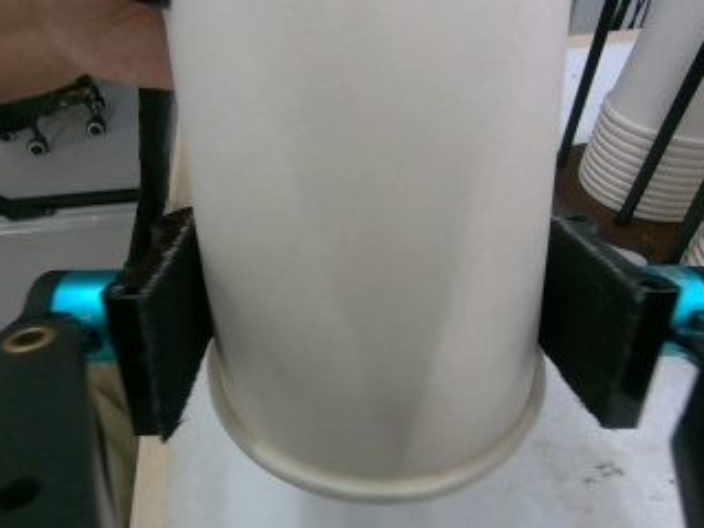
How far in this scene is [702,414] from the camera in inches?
2.72

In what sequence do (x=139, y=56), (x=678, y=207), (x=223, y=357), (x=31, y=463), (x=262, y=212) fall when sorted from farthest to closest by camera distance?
(x=678, y=207) > (x=139, y=56) > (x=223, y=357) > (x=262, y=212) > (x=31, y=463)

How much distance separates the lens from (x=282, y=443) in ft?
0.290

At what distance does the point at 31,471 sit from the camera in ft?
0.151

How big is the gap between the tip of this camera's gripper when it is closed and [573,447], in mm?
127

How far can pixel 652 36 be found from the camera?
9.47 inches

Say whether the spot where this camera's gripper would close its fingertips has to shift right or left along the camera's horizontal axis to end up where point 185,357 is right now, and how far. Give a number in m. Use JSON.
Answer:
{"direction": "left", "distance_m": 0.034}

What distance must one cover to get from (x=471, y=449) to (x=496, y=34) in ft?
0.230

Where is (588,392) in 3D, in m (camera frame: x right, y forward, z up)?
(0.042, 0.086, -0.023)

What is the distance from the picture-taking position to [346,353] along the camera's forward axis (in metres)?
0.077

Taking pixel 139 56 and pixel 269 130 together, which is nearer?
pixel 269 130

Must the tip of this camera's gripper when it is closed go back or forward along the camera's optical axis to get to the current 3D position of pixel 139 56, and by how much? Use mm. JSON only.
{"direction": "forward", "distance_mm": 64}

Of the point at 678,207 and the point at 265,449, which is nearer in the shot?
the point at 265,449

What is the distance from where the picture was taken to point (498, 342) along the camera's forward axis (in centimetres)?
8.4

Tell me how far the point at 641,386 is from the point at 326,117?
0.066 metres

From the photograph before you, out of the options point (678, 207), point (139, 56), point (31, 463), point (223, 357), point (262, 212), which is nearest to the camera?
point (31, 463)

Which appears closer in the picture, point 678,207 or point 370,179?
point 370,179

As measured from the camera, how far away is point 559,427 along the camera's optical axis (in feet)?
0.631

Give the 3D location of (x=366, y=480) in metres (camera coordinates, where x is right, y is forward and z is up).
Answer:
(0.003, 0.087, -0.039)

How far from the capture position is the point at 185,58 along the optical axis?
0.070 meters

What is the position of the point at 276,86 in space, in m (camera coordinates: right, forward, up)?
(-0.010, 0.063, 0.023)

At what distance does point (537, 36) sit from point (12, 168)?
6.405 feet

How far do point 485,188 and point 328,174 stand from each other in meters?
0.023

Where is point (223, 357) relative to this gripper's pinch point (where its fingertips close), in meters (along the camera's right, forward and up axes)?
(-0.029, -0.020, -0.012)

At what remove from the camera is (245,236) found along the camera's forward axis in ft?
0.246

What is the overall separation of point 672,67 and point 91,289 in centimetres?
26.6

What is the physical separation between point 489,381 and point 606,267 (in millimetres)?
28
